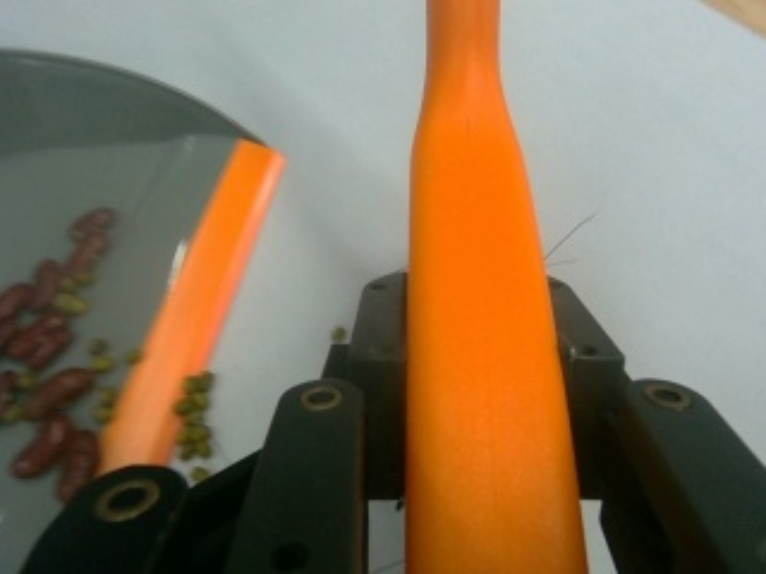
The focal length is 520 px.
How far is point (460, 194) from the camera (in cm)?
9.1
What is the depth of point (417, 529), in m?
0.067
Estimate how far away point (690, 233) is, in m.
0.189
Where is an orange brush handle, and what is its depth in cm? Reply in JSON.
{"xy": [140, 436], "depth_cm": 13.8}
